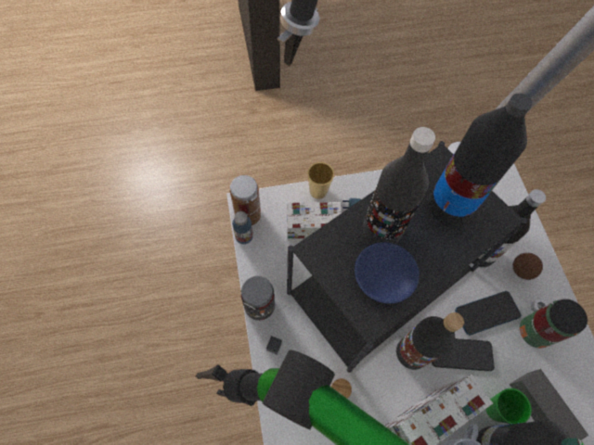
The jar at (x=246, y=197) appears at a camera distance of 1086 millimeters.
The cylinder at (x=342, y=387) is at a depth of 1025 millimeters.
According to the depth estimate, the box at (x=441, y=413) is 850 millimeters from the camera.
